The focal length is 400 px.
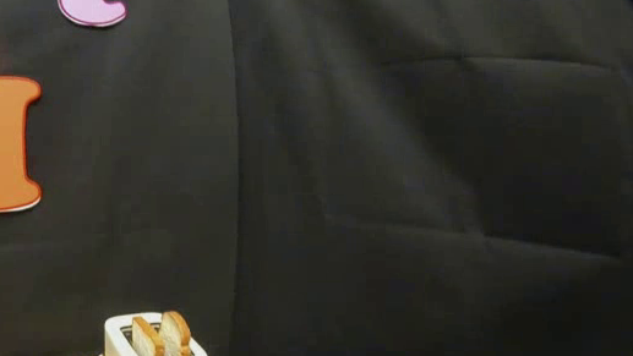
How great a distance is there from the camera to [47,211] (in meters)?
0.617

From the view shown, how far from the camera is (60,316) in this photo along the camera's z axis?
0.626m

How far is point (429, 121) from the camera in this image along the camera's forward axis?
2.260ft

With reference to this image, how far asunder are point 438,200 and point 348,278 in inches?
10.02

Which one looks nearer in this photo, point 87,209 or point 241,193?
point 87,209

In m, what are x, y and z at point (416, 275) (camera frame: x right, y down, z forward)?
(0.193, 0.181, 0.680)

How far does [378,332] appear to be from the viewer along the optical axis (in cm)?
70.5

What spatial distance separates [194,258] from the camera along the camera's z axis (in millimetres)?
864

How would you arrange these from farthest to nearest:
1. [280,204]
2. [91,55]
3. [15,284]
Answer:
[280,204] > [91,55] > [15,284]

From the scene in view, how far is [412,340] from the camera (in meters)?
0.665

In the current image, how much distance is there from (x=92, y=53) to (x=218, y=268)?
25.37 inches

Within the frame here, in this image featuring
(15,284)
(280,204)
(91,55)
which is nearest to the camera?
(15,284)

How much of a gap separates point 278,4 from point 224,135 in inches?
15.98

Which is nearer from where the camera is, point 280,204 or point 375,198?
point 375,198

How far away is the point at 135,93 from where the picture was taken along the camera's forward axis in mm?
758

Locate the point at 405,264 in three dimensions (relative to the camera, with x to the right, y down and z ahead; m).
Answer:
(0.173, 0.164, 0.696)

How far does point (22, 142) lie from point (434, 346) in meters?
0.883

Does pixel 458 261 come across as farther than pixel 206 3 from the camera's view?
No

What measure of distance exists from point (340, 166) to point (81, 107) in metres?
0.536

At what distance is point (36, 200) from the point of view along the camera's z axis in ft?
1.972

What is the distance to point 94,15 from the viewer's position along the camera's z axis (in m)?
0.692

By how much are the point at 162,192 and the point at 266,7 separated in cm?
58.8

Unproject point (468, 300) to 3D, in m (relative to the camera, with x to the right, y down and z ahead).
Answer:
(0.284, 0.208, 0.620)
